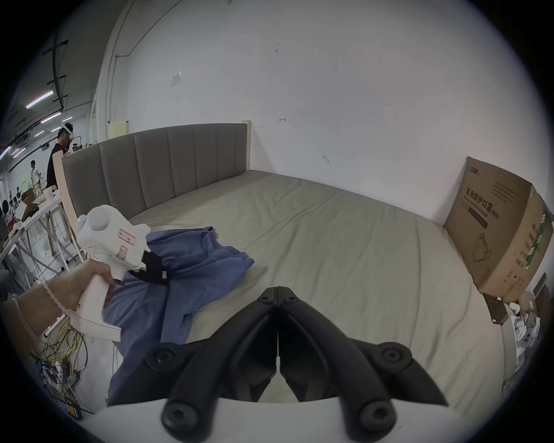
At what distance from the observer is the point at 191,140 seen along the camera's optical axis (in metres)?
0.699

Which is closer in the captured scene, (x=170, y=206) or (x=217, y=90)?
(x=170, y=206)

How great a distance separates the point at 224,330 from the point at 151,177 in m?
0.783

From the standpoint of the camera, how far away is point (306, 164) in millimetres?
1040

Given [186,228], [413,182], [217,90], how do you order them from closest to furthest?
1. [186,228]
2. [413,182]
3. [217,90]

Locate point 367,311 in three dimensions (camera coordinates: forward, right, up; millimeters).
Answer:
(293, 201, -198)

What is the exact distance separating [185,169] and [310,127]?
77.5 centimetres

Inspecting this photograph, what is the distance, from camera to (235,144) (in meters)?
0.993

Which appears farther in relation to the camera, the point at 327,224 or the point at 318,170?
the point at 318,170

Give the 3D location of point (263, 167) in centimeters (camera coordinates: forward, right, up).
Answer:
(119.5, -10.5, 41.4)

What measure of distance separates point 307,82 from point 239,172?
772mm

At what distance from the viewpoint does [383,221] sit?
2.139 ft

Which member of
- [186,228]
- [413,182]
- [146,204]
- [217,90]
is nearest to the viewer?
[186,228]

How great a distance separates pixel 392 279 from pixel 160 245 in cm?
68.6

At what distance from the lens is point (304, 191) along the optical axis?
0.871 m

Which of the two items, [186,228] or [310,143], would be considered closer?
[186,228]

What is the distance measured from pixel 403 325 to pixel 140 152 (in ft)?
3.376

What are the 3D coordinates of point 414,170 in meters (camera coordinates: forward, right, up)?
(0.716, 0.817, 0.302)

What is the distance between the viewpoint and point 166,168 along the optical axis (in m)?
0.633

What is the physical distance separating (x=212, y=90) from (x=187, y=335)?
5.346ft

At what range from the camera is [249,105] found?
39.42 inches

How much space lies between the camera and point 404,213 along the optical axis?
0.773 metres

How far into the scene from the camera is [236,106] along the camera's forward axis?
41.21 inches
